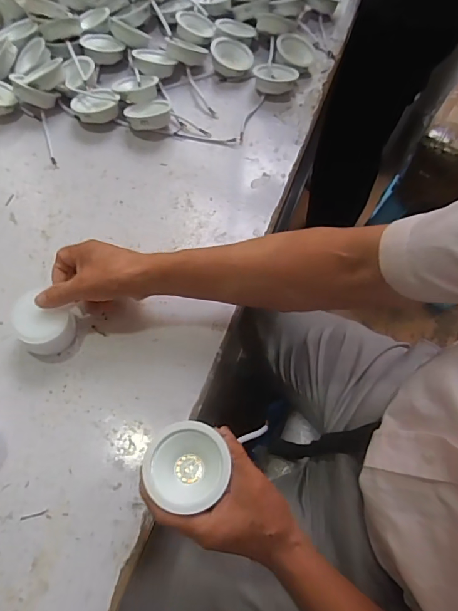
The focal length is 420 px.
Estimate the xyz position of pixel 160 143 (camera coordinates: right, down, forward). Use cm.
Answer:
(-10.4, -24.2, 62.9)

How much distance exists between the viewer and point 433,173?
1.103 m

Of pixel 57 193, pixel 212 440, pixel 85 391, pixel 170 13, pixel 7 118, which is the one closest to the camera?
pixel 212 440

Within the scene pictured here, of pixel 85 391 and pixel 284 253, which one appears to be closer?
pixel 284 253

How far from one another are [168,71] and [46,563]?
2.250 feet

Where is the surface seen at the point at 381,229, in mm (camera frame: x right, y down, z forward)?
(139, -70, 392)

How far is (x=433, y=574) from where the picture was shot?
304mm

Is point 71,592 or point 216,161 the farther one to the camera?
point 216,161

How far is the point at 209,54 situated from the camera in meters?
0.695

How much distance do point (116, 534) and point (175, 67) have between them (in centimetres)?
67.0

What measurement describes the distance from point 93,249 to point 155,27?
551mm

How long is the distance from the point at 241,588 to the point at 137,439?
0.709 feet

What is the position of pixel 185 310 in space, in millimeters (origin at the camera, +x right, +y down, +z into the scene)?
(-53, 6, 500)

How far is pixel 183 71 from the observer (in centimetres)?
69.1

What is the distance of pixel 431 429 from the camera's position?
1.043 feet

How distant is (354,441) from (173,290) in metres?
0.253

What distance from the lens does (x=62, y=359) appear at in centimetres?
46.0

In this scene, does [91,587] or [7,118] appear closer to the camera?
[91,587]

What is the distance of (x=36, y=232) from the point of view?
1.772 ft

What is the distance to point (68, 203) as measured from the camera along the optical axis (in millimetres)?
562

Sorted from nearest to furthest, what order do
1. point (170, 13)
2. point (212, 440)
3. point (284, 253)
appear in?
point (212, 440) → point (284, 253) → point (170, 13)

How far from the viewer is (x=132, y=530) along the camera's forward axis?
389mm

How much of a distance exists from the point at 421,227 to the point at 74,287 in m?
0.319
